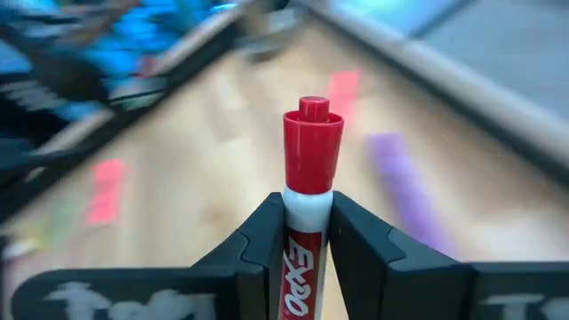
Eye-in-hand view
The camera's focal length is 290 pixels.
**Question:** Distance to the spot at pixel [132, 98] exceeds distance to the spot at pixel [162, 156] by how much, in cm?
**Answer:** 7.7cm

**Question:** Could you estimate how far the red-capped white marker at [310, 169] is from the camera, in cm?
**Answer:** 8.4cm

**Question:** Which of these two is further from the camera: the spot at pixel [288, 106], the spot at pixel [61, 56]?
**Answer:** the spot at pixel [61, 56]

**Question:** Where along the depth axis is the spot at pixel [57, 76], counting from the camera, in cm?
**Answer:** 43.2cm

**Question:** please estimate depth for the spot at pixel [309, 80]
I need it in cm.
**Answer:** 37.2cm

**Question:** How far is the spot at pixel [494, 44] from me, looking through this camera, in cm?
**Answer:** 27.5cm

